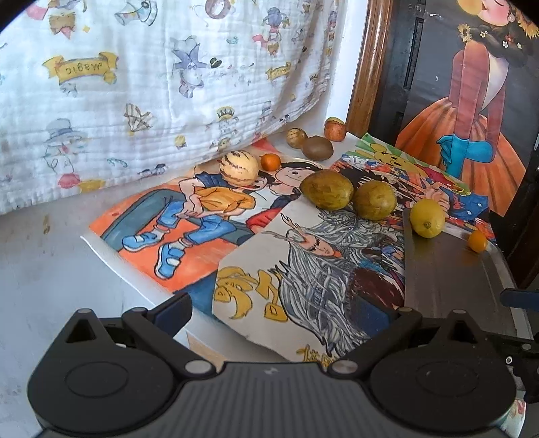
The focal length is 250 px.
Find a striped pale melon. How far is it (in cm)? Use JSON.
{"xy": [238, 167], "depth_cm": 31.6}
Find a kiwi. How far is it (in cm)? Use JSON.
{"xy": [316, 147], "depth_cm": 46.4}
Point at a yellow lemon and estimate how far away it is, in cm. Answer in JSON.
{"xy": [427, 218], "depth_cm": 28.7}
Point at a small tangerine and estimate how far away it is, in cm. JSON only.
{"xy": [270, 162], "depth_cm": 39.2}
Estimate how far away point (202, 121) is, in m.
0.265
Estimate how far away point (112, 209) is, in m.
0.238
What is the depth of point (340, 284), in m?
0.210
